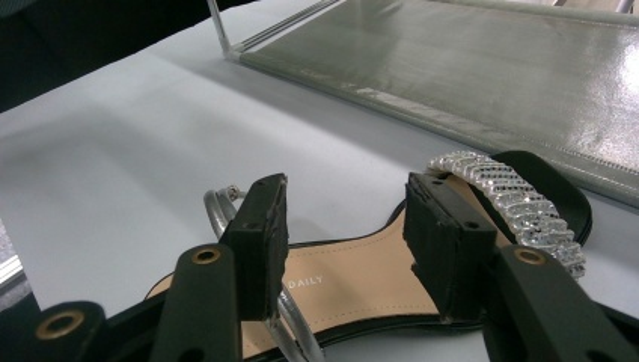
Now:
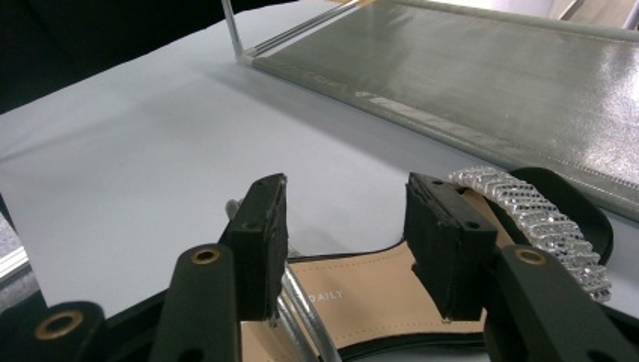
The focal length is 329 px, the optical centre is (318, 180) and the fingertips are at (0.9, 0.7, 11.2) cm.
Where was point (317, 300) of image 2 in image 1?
[297, 286]
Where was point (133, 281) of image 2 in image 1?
[123, 278]
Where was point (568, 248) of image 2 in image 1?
[543, 226]
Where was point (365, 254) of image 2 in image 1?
[348, 240]
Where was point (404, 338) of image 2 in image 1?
[384, 320]
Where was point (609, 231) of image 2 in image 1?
[588, 210]
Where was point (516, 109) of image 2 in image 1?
[500, 94]
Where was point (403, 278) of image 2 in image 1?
[384, 262]
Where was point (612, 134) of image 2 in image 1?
[594, 116]
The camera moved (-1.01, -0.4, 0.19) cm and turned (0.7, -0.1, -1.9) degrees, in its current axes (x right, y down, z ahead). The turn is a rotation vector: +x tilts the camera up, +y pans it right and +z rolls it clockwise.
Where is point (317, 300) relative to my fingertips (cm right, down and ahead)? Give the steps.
In image 1: (297, 286)
Lens distortion: small
Without the rotation = (297, 286) rotated by (-0.7, 0.1, 1.9) degrees = (294, 290)
Disparity in x = 294 - 317 = -23 px
Pixels from centre = 294 - 318 = -24 px
Depth = (focal length * move right - pixels from centre * move ahead) / disparity = (329 * (-1.01) - (-24) * 0.19) / (-23) = (-332.29 - (-4.56)) / (-23) = -327.73 / (-23) = 14.2 cm
Right of the camera = (x - centre x) * depth / focal length = (317 - 318) * 14.2 / 329 = 0.0 cm
Down from the camera = (y - centre y) * depth / focal length = (300 - 180) * 14.2 / 329 = 5.2 cm
Offset = (right, down, depth) - fingertips = (0.0, 5.2, 14.2) - (0.9, 0.7, 11.2) = (-0.9, 4.5, 3.0) cm
Between the fingers? no
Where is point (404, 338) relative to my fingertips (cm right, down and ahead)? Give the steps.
In image 1: (384, 320)
Lens distortion: small
Without the rotation = (384, 320) rotated by (-0.7, 0.1, 1.9) degrees = (380, 327)
Disparity in x = 380 - 404 = -24 px
Pixels from centre = 380 - 318 = 62 px
Depth = (focal length * move right - pixels from centre * move ahead) / disparity = (329 * (-1.01) - 62 * 0.19) / (-24) = (-332.29 - 11.78) / (-24) = -344.07 / (-24) = 14.3 cm
Right of the camera = (x - centre x) * depth / focal length = (404 - 318) * 14.3 / 329 = 3.7 cm
Down from the camera = (y - centre y) * depth / focal length = (338 - 180) * 14.3 / 329 = 6.9 cm
Offset = (right, down, depth) - fingertips = (3.7, 6.9, 14.3) - (0.9, 0.7, 11.2) = (2.8, 6.2, 3.1) cm
Between the fingers? no
